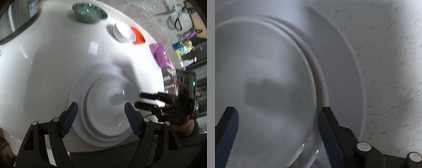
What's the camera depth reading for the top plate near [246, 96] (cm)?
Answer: approximately 17.7 centimetres
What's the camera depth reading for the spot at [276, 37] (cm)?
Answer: approximately 15.7 centimetres
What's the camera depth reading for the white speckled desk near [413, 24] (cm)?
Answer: approximately 15.5 centimetres
